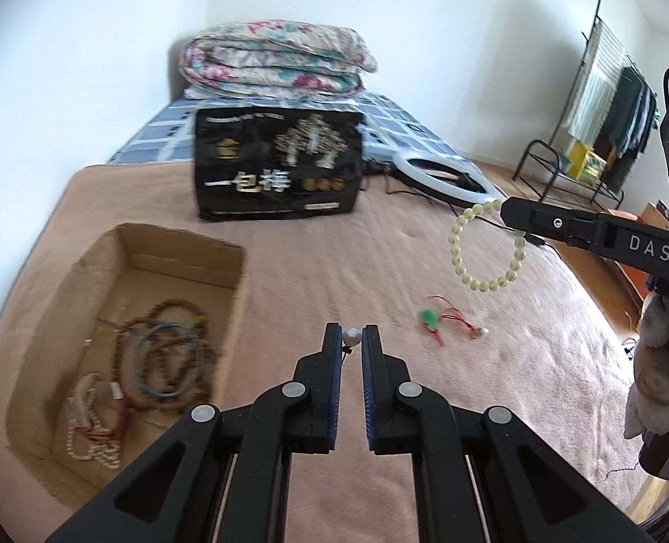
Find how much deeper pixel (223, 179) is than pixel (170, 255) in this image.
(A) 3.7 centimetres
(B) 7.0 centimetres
B
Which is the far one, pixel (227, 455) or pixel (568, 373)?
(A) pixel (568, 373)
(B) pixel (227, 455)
A
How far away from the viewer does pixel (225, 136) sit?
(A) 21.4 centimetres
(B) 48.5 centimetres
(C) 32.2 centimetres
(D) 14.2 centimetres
C
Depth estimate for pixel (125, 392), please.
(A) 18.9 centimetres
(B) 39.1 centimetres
A
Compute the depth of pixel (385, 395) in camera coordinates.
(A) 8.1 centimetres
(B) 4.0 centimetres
A
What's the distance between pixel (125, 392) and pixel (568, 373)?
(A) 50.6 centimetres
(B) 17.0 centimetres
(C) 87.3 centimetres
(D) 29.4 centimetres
A
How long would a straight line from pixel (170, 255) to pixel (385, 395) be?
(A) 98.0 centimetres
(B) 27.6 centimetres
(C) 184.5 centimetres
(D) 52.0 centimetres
B
